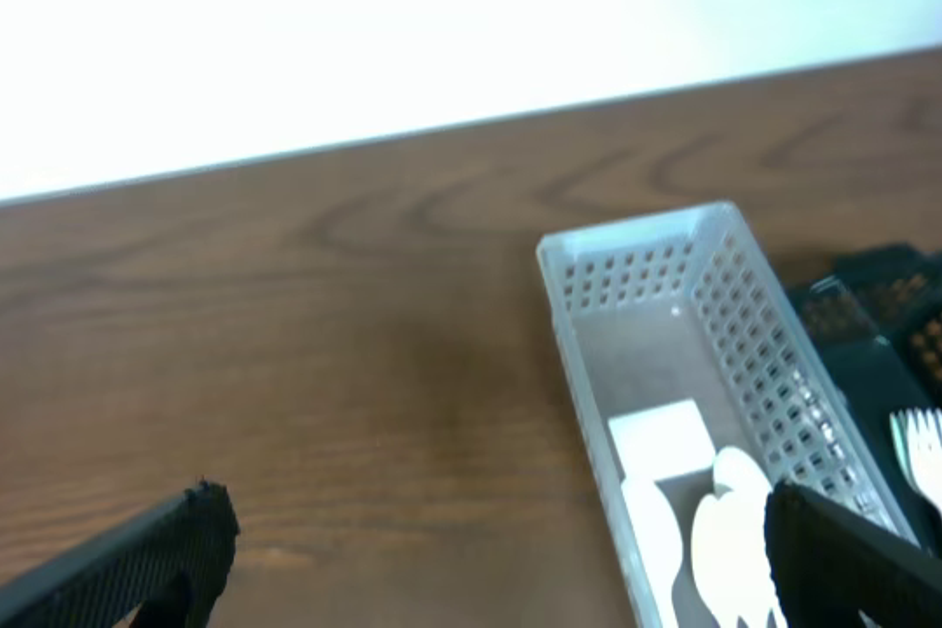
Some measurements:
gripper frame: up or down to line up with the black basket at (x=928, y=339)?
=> down
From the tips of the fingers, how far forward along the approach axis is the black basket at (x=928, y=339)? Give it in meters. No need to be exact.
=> 0.24
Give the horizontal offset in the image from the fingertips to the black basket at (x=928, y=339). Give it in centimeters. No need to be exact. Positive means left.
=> -28
